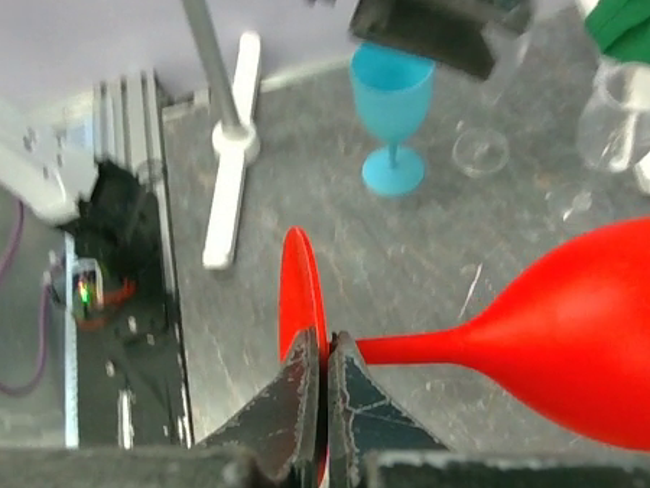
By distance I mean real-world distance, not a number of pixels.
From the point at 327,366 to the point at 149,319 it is 53.2 cm.
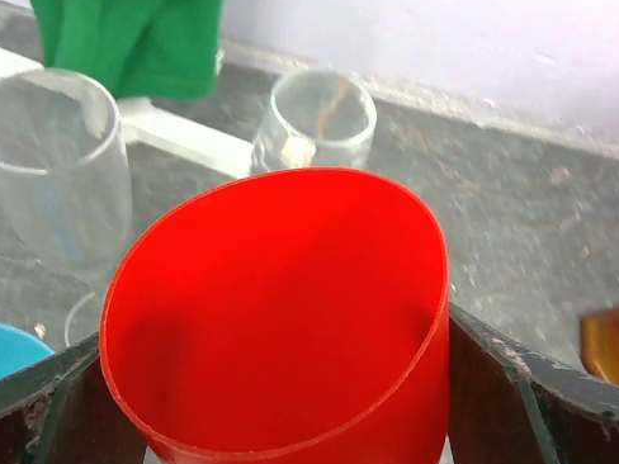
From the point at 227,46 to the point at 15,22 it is 21.9 cm.
